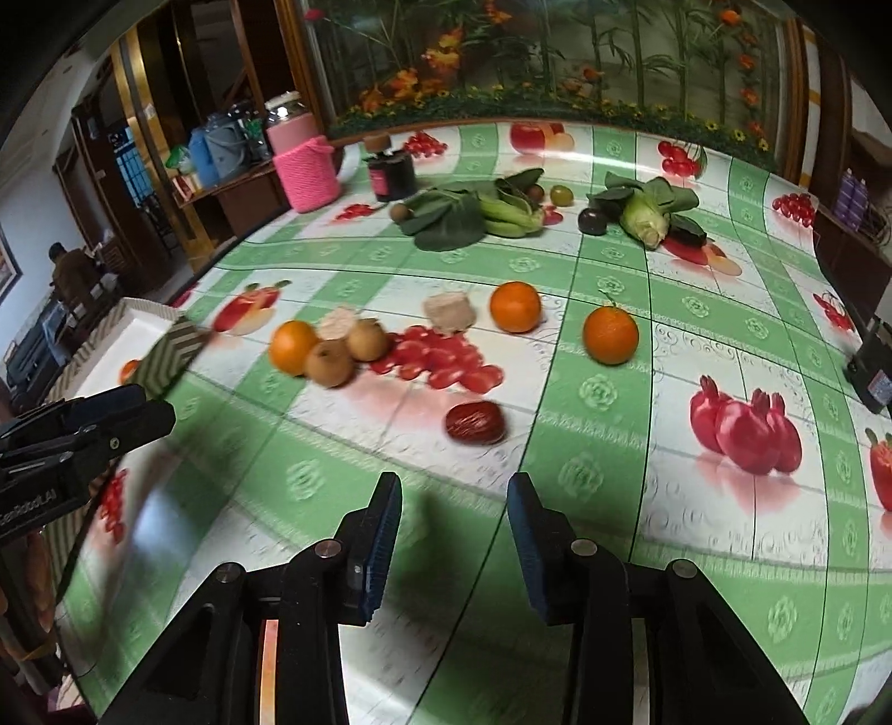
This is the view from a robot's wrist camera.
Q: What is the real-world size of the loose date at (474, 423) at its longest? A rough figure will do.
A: 3 cm
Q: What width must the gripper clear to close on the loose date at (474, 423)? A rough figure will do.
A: 2 cm
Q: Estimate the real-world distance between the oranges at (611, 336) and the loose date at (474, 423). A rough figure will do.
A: 8 cm
